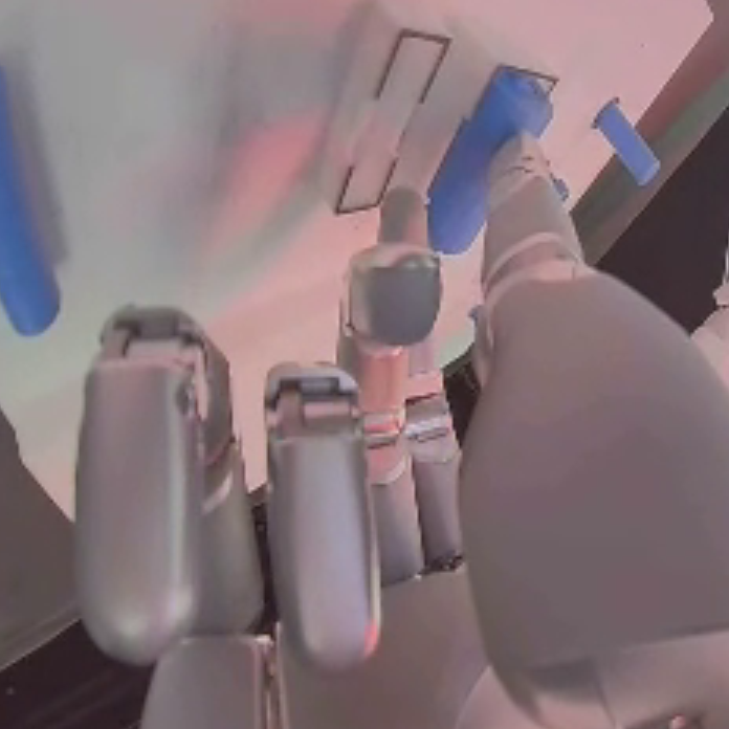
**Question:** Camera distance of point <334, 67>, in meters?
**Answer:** I'd estimate 0.101 m.

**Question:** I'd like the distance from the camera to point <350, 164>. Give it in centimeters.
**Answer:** It's roughly 12.1 cm from the lens.

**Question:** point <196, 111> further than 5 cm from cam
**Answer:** yes

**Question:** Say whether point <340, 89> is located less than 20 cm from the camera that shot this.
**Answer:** yes

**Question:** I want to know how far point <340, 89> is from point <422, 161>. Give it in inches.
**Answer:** They're about 1.4 in apart.

